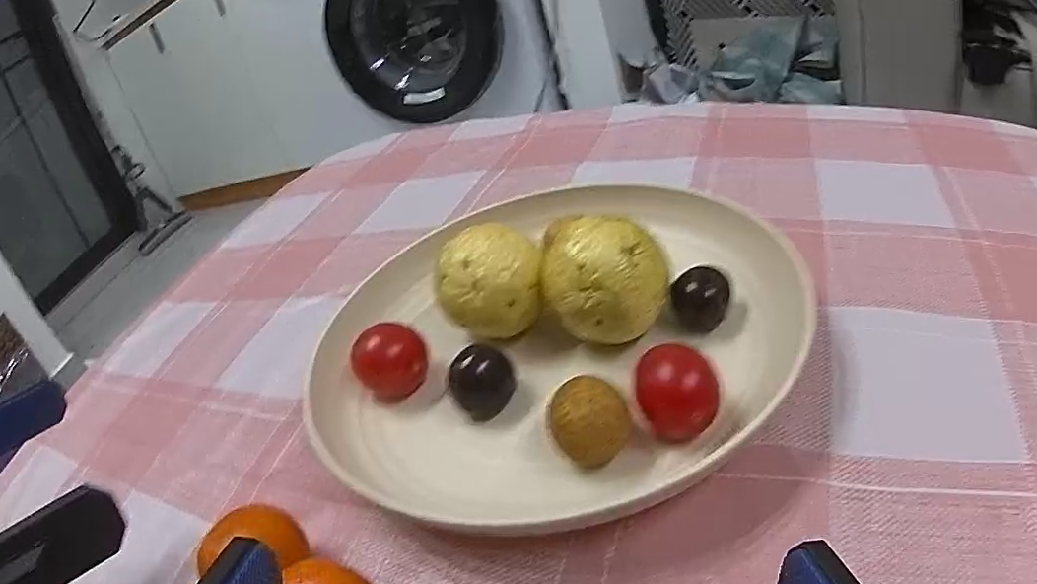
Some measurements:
Is the red cherry tomato at column 674, row 381 nearer the camera than the plate, or is it the reverse?
The red cherry tomato
Edge to edge, how wide is the red cherry tomato at column 674, row 381? Measure in cm.
~2.5 cm
